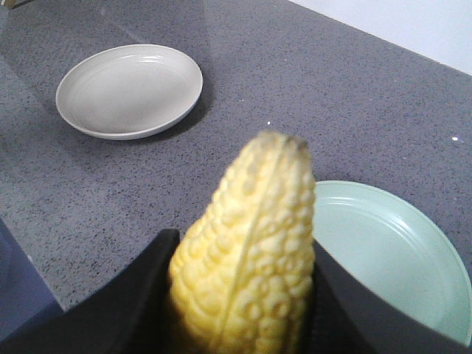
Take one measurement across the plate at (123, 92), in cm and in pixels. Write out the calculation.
Physical size ~ 19.4 cm
Edges: (56, 101), (202, 83)
Size in pixels = sqrt((202 - 56)**2 + (101 - 83)**2) = 147 px
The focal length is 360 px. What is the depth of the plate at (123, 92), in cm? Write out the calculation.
Distance = focal length * physical size / size in pixels = 360 * 19.4 / 147 = 47.5 cm
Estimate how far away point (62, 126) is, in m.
0.49
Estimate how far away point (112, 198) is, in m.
0.41
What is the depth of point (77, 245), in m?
0.38
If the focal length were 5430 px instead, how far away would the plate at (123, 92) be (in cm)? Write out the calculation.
Distance = focal length * physical size / size in pixels = 5430 * 19.4 / 147 = 716.6 cm
